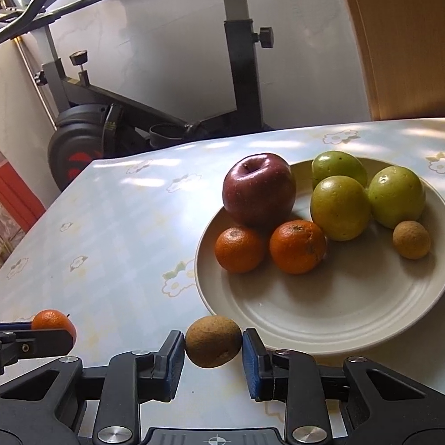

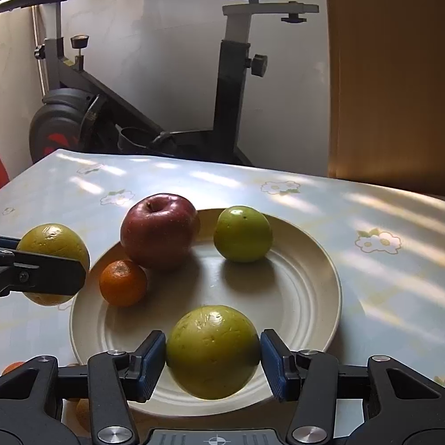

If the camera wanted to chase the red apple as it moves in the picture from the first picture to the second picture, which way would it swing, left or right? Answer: Left.
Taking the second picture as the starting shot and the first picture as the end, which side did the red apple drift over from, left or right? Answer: Left.
